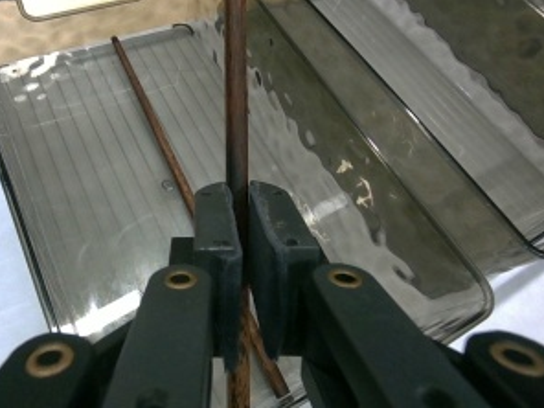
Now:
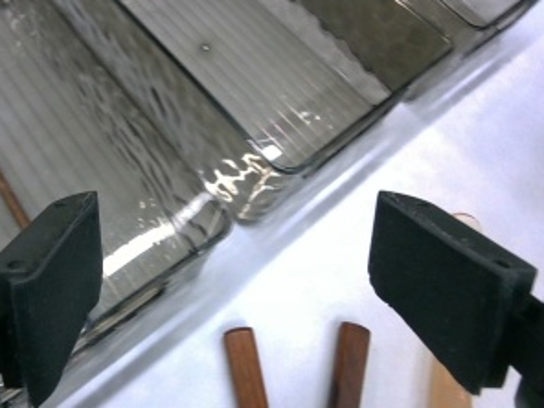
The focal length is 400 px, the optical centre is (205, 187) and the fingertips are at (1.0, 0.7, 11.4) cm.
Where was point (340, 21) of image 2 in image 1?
[522, 95]
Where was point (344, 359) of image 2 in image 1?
out of view
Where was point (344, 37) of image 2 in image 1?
[521, 111]
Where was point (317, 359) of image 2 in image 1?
out of view
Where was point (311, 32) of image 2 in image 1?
[488, 100]
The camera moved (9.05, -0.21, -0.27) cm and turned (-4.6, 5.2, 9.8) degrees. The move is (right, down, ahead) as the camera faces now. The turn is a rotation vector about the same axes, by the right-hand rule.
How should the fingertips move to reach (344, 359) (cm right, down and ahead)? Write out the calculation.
Same point in image 1: out of view, so can't triangulate
Estimated depth ≈ 21.4 cm
Right of the camera = (x − centre x) × depth ÷ focal length = (344 − 205) × 21.4 ÷ 400 = 7.4 cm
Down from the camera = (y − centre y) × depth ÷ focal length = (359 − 187) × 21.4 ÷ 400 = 9.2 cm
Offset = (right, down, depth) − fingertips = (7.4, 9.2, 21.4) − (1.0, 0.7, 11.4) = (6.4, 8.5, 10.0) cm
If I closed now, would that point be between the fingertips? no
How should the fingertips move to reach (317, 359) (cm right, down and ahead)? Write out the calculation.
Same point in image 1: out of view, so can't triangulate
Estimated depth ≈ 22.1 cm
Right of the camera = (x − centre x) × depth ÷ focal length = (317 − 205) × 22.1 ÷ 400 = 6.2 cm
Down from the camera = (y − centre y) × depth ÷ focal length = (359 − 187) × 22.1 ÷ 400 = 9.5 cm
Offset = (right, down, depth) − fingertips = (6.2, 9.5, 22.1) − (1.0, 0.7, 11.4) = (5.2, 8.8, 10.7) cm
If I closed now, would that point be between the fingertips? no
